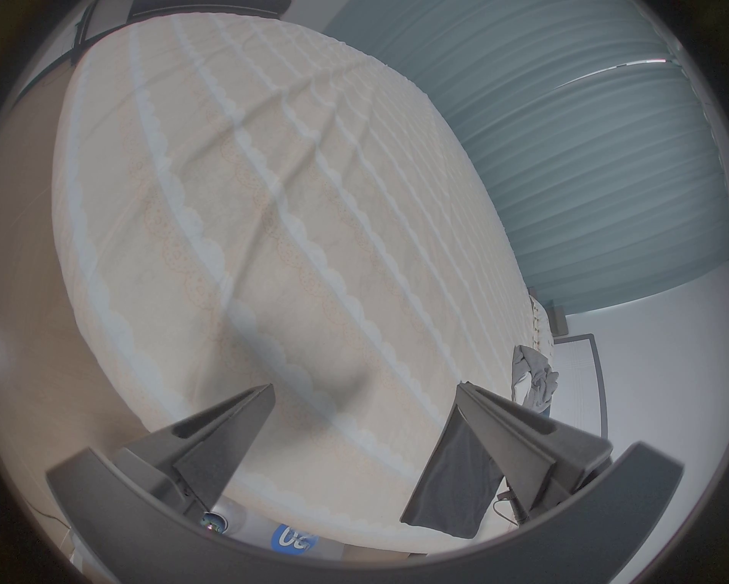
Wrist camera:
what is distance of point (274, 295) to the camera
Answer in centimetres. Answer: Approximately 13.3cm.
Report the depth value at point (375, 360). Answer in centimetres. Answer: Roughly 17.7cm from the viewpoint.
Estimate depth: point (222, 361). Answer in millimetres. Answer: About 101mm.
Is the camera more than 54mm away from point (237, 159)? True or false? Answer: true
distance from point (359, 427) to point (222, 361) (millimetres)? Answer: That's roughly 121mm.
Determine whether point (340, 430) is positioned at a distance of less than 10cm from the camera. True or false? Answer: false
